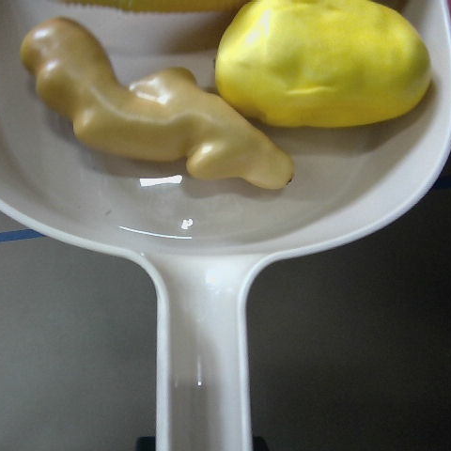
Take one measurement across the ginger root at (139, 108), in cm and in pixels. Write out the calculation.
True span ≈ 13.4 cm
Endpoints: (21, 58), (292, 174)
Span in the image = sqrt((292 - 21)^2 + (174 - 58)^2) = 295 px
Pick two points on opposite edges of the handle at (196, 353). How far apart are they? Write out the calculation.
True span ≈ 2.7 cm
Endpoints: (157, 353), (246, 353)
Span in the image = 246 - 157 = 89 px
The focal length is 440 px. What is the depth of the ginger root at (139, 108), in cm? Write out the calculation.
Depth = focal length * true span / span in the image = 440 * 13.4 / 295 = 20.0 cm
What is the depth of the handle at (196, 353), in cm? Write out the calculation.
Depth = focal length * true span / span in the image = 440 * 2.7 / 89 = 13.3 cm
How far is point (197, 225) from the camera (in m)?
0.196
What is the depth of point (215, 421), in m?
0.129
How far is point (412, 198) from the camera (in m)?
0.164
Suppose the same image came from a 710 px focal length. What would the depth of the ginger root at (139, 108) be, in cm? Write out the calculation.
Depth = focal length * true span / span in the image = 710 * 13.4 / 295 = 32.3 cm
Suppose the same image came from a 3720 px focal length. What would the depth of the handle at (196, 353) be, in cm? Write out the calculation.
Depth = focal length * true span / span in the image = 3720 * 2.7 / 89 = 112.9 cm
